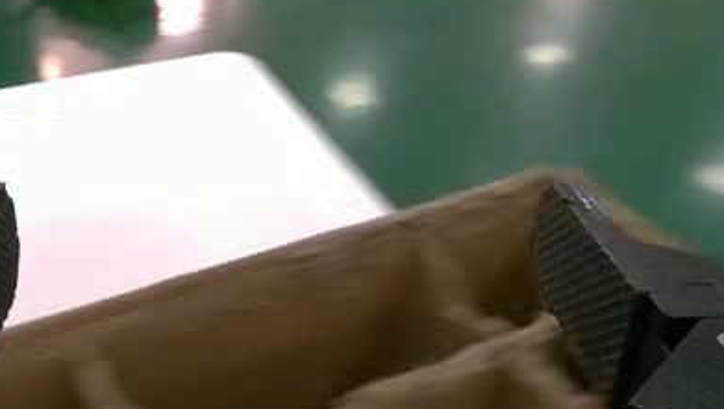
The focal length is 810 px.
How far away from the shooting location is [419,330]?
1.568 ft

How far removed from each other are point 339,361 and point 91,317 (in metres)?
0.16

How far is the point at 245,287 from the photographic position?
1.398 feet

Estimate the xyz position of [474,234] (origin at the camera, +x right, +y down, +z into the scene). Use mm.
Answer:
(64, 17, 501)

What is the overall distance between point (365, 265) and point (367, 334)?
0.05 m

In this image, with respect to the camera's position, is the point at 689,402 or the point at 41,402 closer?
the point at 689,402

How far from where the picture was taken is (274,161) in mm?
975

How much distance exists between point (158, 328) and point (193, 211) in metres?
0.48

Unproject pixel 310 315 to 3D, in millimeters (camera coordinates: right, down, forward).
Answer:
(-30, 61, 455)

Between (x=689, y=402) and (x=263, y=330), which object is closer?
(x=689, y=402)

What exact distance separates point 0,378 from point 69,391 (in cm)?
3.7

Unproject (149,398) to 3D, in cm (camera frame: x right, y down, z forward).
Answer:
(-11.4, 10.4, 42.4)

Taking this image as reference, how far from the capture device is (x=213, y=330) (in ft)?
1.40

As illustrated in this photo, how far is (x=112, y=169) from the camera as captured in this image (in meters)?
0.92

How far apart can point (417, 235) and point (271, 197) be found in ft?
1.54

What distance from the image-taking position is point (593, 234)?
0.13m

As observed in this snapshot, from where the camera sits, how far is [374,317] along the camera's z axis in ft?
1.58

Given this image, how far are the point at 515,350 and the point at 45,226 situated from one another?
1.926 feet

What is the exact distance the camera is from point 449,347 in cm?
45.2

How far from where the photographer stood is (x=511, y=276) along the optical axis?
1.757ft
